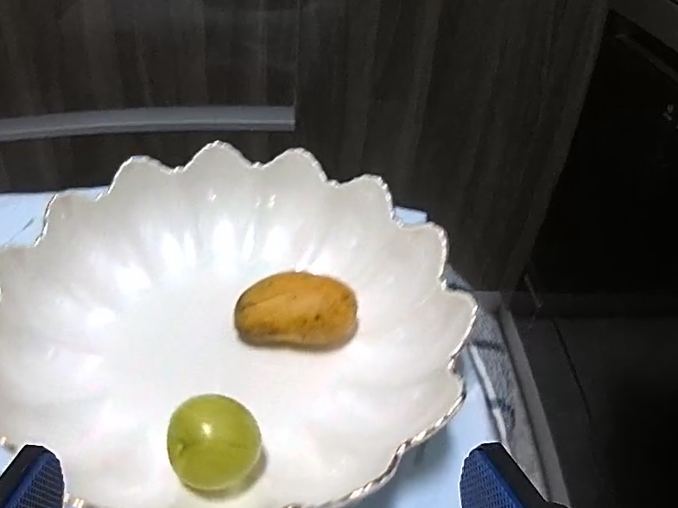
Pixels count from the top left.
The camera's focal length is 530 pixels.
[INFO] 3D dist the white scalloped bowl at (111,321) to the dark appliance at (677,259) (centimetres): 55.7
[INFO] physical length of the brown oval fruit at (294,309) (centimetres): 7.5
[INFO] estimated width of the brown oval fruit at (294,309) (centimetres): 4.6
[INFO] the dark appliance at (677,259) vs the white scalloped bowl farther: dark appliance
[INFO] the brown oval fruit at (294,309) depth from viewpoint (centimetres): 32.0
